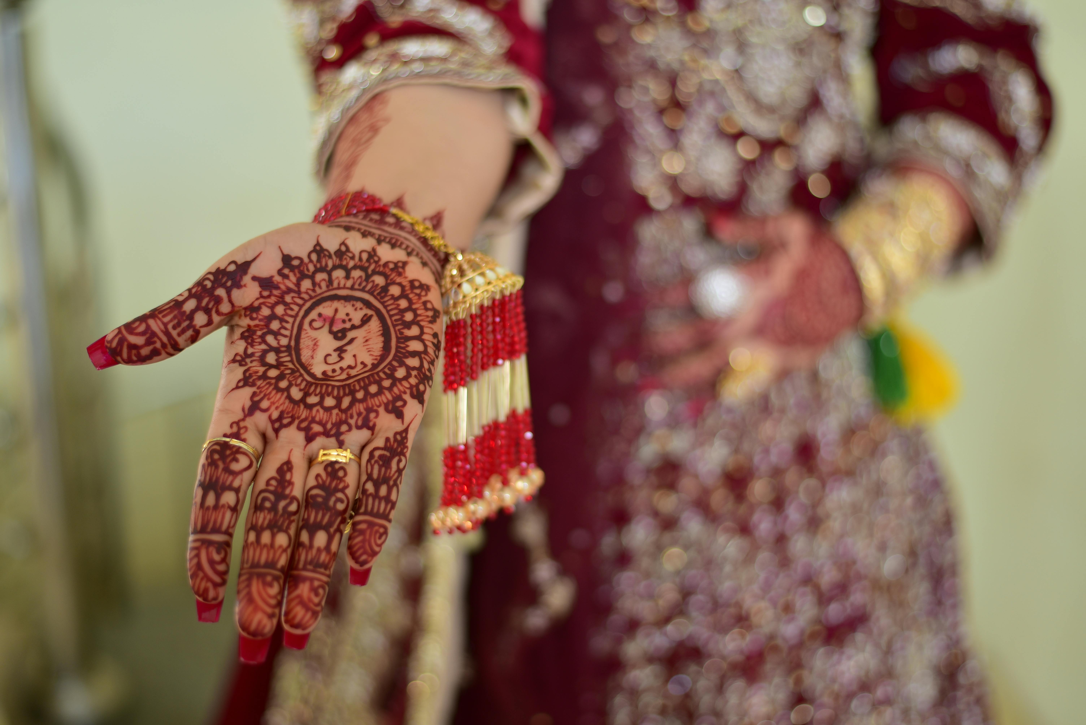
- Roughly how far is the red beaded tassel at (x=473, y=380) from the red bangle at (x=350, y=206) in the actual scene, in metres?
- The red bangle at (x=350, y=206) lies at a distance from the red beaded tassel at (x=473, y=380) of about 0.088 metres.
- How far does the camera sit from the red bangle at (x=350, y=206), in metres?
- The red bangle at (x=350, y=206) has a depth from the camera of 0.339 metres.
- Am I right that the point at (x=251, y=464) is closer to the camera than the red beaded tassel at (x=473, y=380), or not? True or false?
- true
